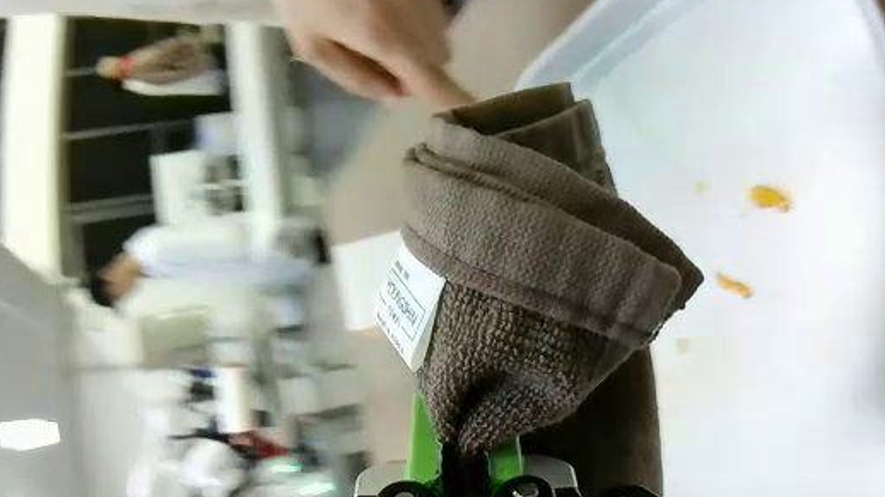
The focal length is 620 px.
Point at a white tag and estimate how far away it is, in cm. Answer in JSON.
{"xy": [409, 296], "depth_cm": 12.2}
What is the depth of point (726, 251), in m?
0.33
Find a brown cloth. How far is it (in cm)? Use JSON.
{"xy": [564, 286], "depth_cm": 11.0}
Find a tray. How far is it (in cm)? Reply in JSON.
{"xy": [738, 65], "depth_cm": 30.1}
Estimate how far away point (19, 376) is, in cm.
363.7
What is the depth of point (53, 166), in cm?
483.9
